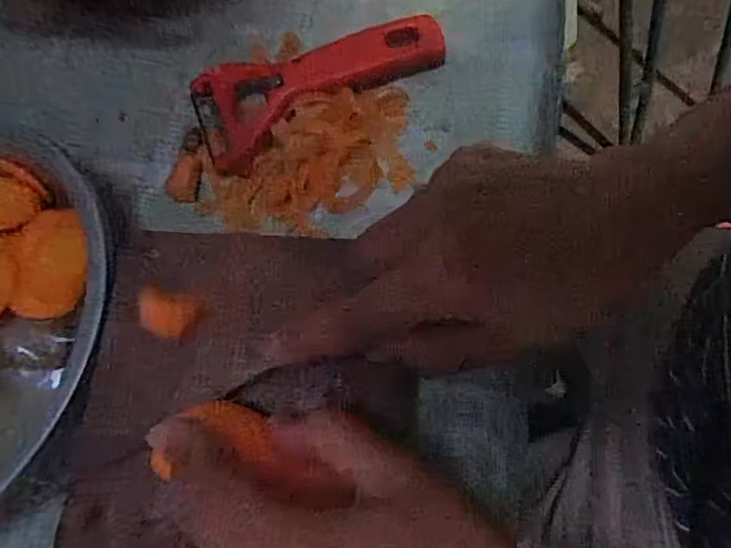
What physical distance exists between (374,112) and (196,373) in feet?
0.551

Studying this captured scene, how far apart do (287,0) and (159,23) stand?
8.5cm

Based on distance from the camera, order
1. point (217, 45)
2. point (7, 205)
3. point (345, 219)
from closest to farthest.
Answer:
point (345, 219) < point (7, 205) < point (217, 45)

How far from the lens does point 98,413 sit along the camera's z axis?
0.263 m

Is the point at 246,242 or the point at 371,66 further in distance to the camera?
the point at 371,66

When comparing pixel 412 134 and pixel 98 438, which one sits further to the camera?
pixel 412 134

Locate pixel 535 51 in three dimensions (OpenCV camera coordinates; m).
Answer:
(0.102, -0.133, 0.316)

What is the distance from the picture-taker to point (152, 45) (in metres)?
0.379

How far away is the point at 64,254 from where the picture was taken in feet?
0.985

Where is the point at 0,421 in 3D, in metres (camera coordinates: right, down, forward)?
(-0.169, 0.071, 0.294)

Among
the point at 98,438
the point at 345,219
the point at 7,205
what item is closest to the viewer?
the point at 98,438

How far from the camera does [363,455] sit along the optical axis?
0.587 ft

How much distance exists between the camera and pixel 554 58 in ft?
1.024

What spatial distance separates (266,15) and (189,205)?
0.432 ft

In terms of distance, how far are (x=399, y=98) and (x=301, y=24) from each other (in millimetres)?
86

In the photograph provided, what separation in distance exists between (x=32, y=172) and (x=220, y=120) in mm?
102

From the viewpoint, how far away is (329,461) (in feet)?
0.579

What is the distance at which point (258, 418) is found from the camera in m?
0.209

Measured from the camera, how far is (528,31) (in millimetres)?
320

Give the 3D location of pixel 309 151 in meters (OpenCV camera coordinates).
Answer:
(-0.027, -0.066, 0.307)

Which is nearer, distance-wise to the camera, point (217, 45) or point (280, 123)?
point (280, 123)

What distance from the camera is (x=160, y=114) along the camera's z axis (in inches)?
14.00

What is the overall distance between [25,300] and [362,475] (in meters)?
0.216
